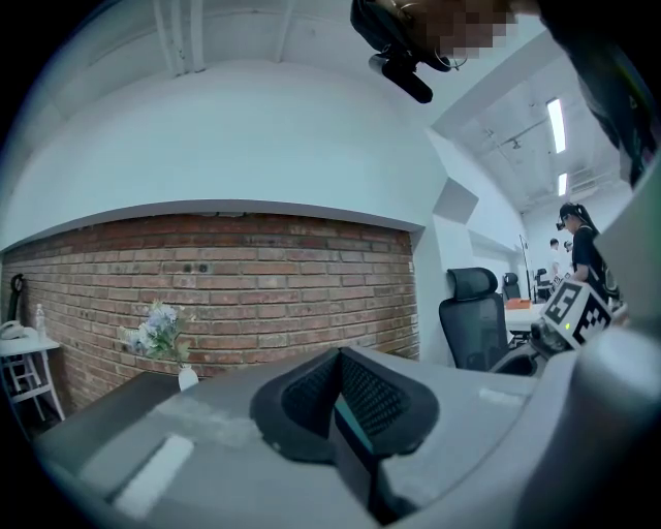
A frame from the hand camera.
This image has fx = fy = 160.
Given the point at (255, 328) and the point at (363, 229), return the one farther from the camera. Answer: The point at (363, 229).
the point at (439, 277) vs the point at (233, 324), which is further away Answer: The point at (439, 277).
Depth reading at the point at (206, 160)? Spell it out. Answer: Forty-two centimetres.
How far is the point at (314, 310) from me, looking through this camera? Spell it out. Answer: Sixty-two centimetres.
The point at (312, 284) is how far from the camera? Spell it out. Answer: Sixty-four centimetres.
